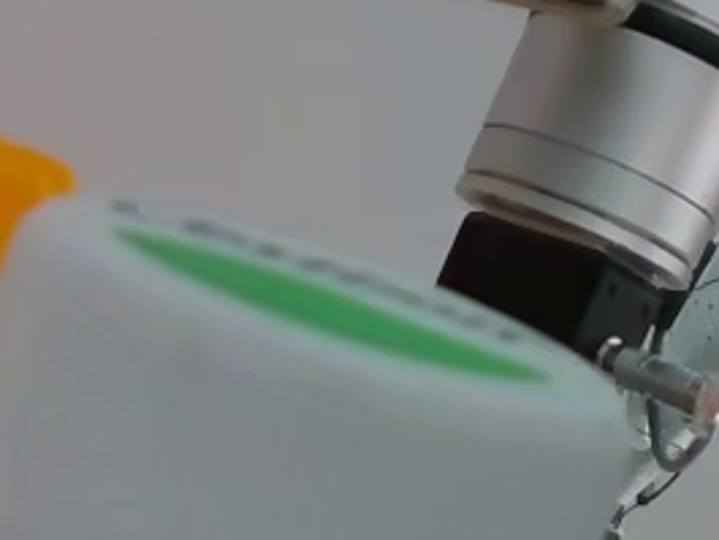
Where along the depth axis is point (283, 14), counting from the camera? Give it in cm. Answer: Around 79.8 centimetres.
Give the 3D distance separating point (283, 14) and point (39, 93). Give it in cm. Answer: Close to 12.7 centimetres.
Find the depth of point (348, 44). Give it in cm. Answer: Roughly 79.6 centimetres.
